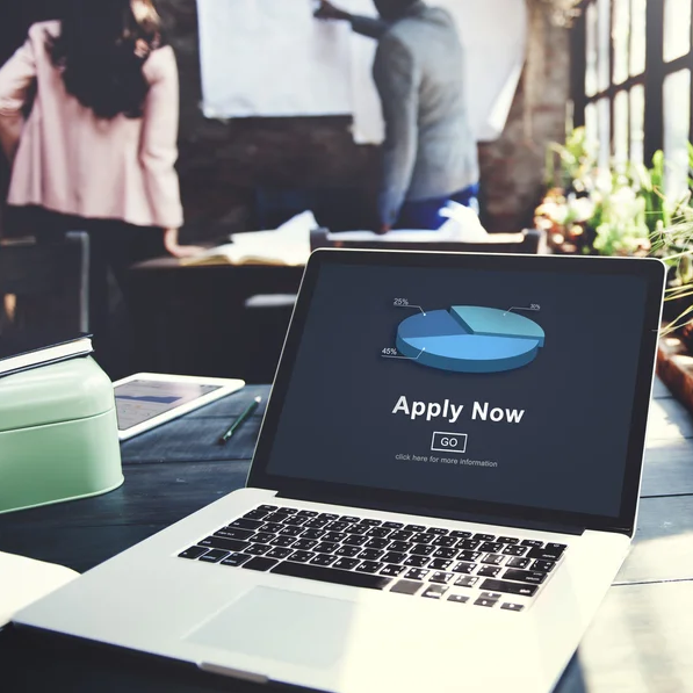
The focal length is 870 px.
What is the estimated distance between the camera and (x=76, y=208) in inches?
185

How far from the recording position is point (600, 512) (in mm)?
688

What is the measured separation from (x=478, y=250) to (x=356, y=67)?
299 centimetres

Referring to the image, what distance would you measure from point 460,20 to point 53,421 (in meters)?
4.22

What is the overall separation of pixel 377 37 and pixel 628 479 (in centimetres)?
425

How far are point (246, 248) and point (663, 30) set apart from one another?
2446 mm

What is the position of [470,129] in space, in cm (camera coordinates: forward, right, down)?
(464, 67, -116)

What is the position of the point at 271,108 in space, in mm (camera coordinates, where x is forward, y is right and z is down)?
(4712, -410, -1294)

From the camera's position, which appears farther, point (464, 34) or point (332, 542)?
point (464, 34)

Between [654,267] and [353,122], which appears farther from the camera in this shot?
[353,122]

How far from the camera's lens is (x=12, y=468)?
815 millimetres

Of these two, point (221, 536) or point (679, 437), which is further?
point (679, 437)

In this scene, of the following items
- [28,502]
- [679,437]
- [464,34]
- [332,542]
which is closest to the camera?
[332,542]

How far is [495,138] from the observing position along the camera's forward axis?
4.66 meters

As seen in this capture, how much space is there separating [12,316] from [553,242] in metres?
2.93

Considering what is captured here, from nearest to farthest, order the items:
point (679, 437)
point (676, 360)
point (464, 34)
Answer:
point (679, 437) < point (676, 360) < point (464, 34)

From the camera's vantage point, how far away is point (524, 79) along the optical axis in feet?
15.3

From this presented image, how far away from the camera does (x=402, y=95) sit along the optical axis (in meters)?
4.61

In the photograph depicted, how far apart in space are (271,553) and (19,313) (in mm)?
4365

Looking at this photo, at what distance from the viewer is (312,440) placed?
81cm

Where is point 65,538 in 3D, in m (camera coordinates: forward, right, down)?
(0.75, -0.24, 0.17)

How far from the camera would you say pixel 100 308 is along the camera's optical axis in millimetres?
4696

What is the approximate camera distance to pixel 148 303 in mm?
3714
